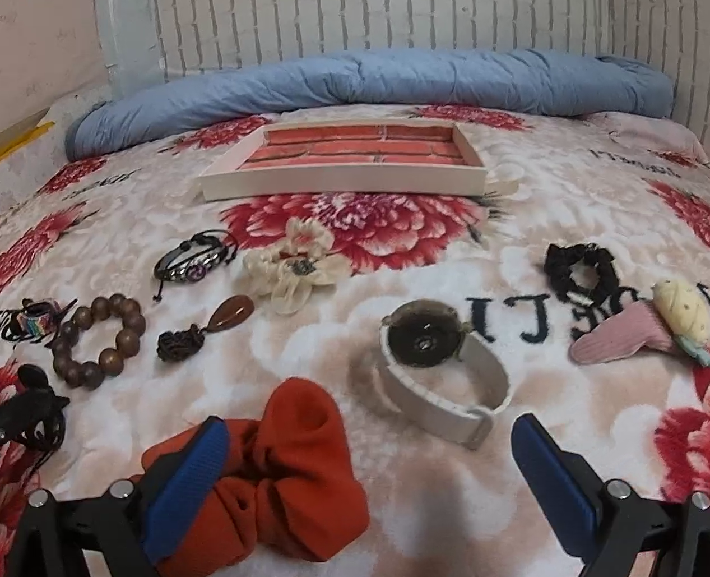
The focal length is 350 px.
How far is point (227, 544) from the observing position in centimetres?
8.6

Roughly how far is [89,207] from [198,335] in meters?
0.487

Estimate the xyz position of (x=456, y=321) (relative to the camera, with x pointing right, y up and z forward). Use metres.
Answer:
(0.054, -0.017, 0.176)

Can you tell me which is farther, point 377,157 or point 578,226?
point 377,157

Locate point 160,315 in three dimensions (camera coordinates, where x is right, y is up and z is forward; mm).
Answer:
(-152, -19, 238)

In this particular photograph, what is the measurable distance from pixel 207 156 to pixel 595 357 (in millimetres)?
639

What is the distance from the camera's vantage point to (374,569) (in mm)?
95

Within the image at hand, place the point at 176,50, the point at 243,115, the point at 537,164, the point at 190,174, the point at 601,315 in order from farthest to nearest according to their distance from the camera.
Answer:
1. the point at 176,50
2. the point at 243,115
3. the point at 190,174
4. the point at 537,164
5. the point at 601,315

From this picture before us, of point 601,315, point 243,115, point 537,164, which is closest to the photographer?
point 601,315

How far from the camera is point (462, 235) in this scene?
0.299m

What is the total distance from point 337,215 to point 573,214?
0.255 meters

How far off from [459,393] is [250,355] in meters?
0.123

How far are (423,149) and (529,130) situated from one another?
1.035 feet

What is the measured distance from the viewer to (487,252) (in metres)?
0.277

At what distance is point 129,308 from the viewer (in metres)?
0.228

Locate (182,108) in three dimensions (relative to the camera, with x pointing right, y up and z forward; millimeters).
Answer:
(-488, 518, 797)

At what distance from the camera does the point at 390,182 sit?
14.03 inches

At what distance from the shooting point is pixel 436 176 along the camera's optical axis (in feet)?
1.133

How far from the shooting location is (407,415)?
0.154m

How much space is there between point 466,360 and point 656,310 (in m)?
0.151

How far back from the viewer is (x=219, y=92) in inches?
31.32

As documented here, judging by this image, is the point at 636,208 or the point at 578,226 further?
the point at 636,208
